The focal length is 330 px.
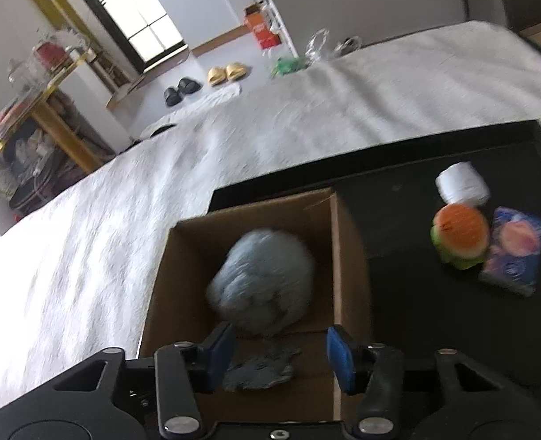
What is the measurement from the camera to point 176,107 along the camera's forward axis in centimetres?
191.8

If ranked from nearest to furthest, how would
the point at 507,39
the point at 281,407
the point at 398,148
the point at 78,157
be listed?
the point at 281,407 < the point at 398,148 < the point at 507,39 < the point at 78,157

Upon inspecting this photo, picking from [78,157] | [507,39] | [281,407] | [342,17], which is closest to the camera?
[281,407]

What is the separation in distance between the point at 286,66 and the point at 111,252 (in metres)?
1.187

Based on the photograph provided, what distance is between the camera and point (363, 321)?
222 millimetres

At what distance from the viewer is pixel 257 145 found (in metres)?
0.503

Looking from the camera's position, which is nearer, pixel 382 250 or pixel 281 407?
pixel 281 407

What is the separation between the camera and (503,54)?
15.30 inches

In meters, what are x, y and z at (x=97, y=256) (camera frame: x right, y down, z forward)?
(-0.306, 0.058, 0.520)

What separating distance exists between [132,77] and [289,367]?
332.6cm

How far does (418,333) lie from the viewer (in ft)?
0.769

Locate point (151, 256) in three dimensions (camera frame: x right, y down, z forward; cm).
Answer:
(-16.8, 4.9, 44.1)

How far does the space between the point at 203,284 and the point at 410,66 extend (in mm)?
460

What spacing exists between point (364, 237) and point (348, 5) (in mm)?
1335

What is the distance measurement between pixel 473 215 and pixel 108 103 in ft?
10.101

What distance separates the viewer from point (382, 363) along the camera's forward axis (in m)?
0.079

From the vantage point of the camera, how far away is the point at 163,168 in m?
0.596

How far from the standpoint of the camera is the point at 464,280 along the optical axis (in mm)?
242

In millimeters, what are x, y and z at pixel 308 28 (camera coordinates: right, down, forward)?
(158, -856, 1277)

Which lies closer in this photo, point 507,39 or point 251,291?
point 251,291

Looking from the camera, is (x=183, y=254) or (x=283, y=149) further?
(x=283, y=149)

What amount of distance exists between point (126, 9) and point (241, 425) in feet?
11.051

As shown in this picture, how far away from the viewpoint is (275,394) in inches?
9.54
